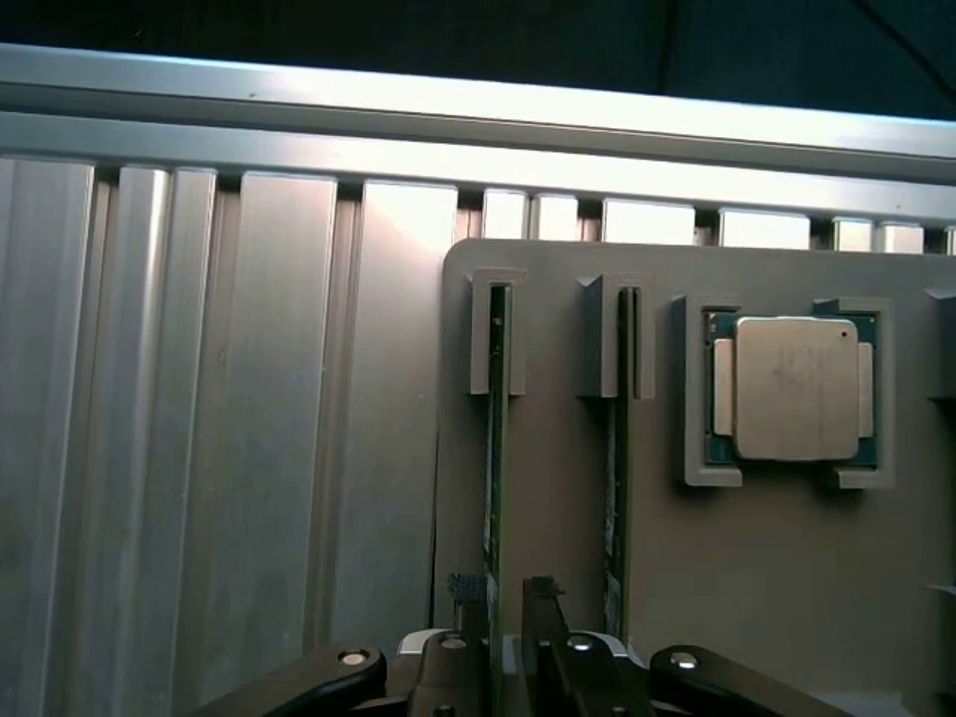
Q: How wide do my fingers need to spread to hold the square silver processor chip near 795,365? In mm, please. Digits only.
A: 38
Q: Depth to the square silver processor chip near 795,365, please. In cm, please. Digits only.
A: 17.3
